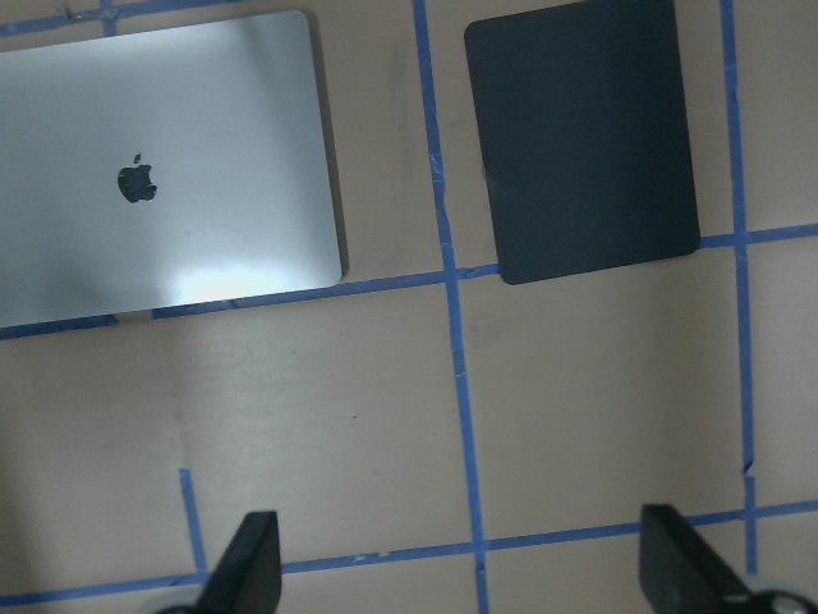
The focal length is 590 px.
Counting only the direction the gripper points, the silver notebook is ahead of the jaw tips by 31.6 cm.
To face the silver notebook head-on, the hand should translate 20.7 cm left and 13.7 cm up.
